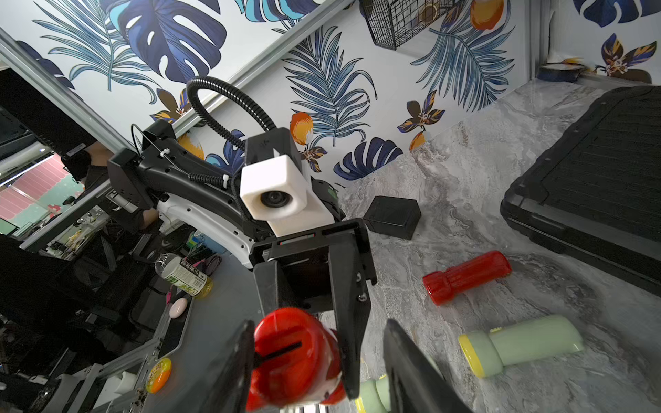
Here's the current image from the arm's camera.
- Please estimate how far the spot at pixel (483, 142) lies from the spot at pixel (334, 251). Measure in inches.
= 22.5
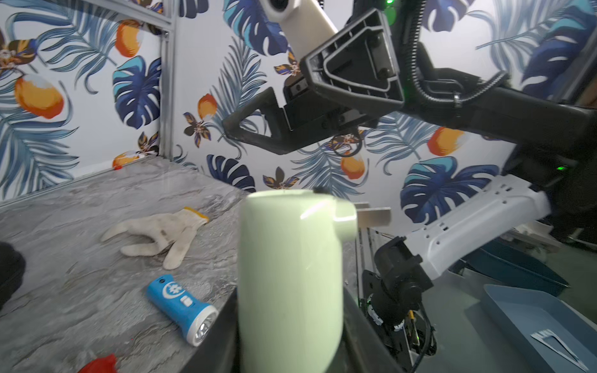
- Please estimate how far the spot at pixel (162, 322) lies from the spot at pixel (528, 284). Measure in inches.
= 35.3
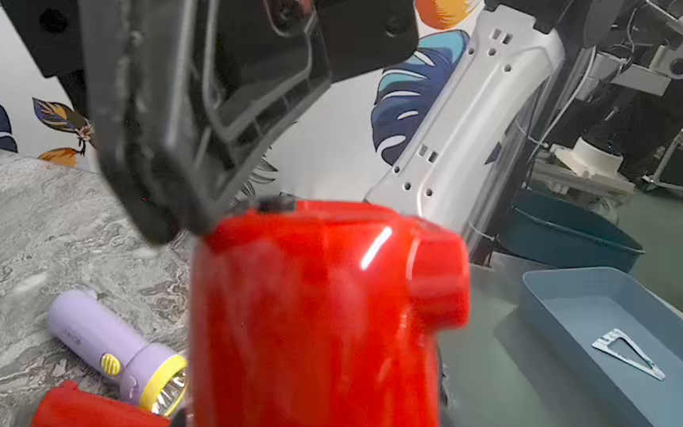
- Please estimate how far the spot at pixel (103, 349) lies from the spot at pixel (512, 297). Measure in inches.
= 20.4
